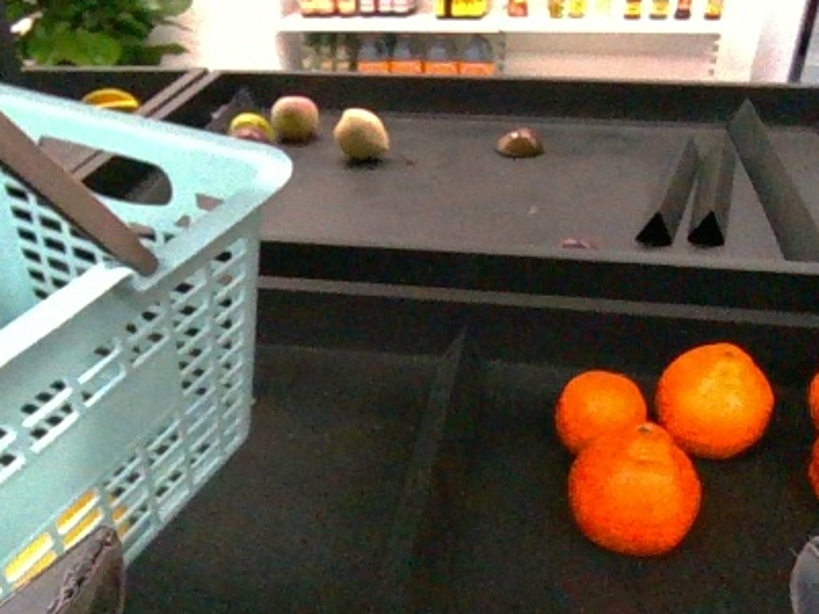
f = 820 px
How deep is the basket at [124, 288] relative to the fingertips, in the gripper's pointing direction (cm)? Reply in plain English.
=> The fingertips would come level with the basket at [124, 288] after a forward move of 22.1cm.
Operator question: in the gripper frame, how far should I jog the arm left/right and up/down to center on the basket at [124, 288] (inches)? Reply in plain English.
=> To line the gripper up with the basket at [124, 288] in its own frame, it should move 4.5in to the left and 2.4in down.
